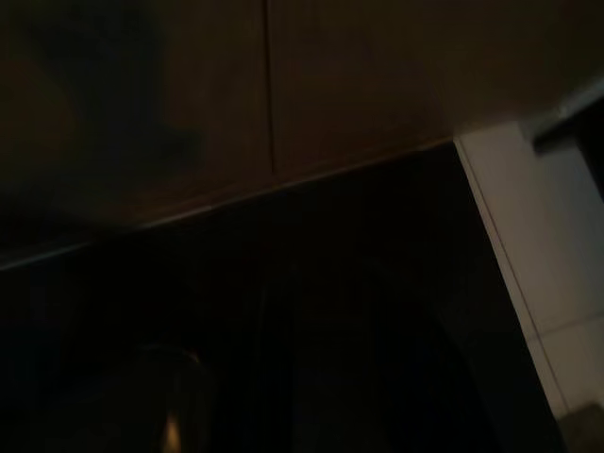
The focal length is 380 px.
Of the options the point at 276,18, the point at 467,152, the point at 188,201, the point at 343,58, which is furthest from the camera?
the point at 467,152

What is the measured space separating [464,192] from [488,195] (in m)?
0.059

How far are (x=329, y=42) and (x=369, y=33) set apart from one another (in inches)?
1.46

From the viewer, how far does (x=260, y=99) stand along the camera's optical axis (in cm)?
39.3

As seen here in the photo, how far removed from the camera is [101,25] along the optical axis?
0.247 meters

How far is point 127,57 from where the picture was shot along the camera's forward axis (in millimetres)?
281

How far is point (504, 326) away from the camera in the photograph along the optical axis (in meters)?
0.687

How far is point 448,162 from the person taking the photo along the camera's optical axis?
2.486ft

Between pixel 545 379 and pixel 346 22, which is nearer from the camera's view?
pixel 346 22

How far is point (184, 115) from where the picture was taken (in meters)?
0.378

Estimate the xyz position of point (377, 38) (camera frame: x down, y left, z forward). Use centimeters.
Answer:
(-16.6, -6.7, 35.2)

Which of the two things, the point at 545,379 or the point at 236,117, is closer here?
the point at 236,117

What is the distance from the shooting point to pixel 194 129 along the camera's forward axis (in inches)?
16.26

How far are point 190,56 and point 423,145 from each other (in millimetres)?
542

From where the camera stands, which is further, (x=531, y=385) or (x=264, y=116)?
(x=531, y=385)

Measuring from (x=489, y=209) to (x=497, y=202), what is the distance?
0.022 meters

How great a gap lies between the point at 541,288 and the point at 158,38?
759 mm

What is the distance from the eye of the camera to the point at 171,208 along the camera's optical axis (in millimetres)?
655

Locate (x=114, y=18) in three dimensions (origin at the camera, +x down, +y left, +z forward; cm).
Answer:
(-12.8, 12.2, 24.4)

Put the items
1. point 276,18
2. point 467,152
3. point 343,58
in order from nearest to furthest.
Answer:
1. point 276,18
2. point 343,58
3. point 467,152

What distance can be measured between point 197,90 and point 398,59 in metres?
0.208

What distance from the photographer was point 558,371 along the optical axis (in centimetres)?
75.1

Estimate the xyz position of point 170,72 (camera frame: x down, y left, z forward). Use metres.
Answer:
(-0.119, 0.110, 0.312)
